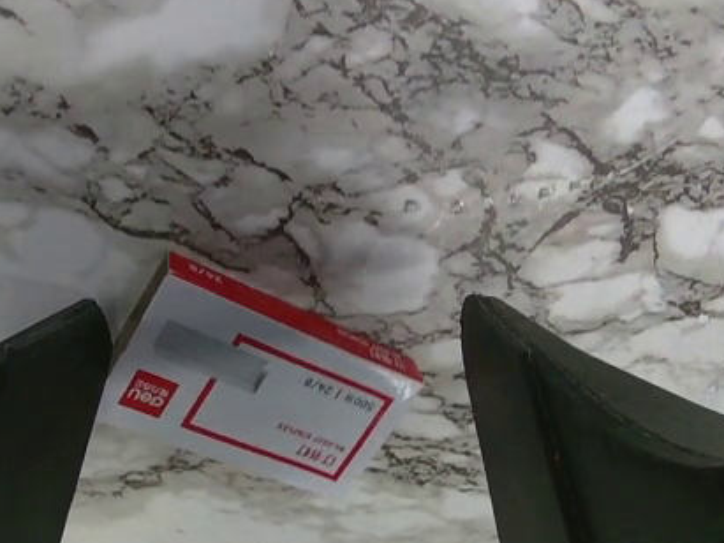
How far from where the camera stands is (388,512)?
201 mm

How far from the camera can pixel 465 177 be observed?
0.160m

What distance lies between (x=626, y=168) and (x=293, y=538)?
0.132 metres

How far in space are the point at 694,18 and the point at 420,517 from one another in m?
0.149

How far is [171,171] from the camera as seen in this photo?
14.0 cm

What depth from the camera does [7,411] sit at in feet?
0.322

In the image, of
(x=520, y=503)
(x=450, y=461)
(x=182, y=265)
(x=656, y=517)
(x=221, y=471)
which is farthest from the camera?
(x=450, y=461)

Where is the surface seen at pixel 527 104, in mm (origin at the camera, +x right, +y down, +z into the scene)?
(37, -38, 156)

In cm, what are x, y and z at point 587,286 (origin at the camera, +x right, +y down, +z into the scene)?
(5.8, 0.4, 18.4)

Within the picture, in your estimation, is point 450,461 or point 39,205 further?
point 450,461

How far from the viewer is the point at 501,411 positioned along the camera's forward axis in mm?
125

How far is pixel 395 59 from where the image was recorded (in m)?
0.142

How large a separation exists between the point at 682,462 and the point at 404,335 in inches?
4.34

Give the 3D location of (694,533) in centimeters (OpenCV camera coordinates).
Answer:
(3.0, 2.3, 6.5)

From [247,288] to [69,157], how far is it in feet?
0.155

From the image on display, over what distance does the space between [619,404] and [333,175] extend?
0.266ft

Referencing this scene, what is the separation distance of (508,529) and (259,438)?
68 millimetres

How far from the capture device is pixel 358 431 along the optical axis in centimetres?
17.5

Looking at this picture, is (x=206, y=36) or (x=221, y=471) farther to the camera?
(x=221, y=471)

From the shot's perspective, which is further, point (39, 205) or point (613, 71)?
point (613, 71)

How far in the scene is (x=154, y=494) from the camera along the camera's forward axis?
17.5 cm

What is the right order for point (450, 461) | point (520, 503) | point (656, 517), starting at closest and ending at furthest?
point (656, 517), point (520, 503), point (450, 461)

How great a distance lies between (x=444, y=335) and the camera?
0.178 meters
